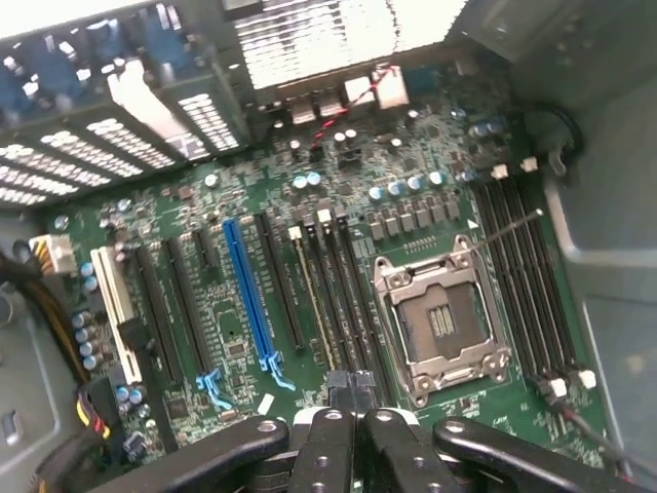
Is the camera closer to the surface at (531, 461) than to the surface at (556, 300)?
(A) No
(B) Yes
B
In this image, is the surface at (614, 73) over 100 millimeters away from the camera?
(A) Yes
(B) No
A
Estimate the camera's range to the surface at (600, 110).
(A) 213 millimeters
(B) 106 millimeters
A
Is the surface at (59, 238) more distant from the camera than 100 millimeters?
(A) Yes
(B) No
A
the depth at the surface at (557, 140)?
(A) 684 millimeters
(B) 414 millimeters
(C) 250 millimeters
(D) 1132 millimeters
C
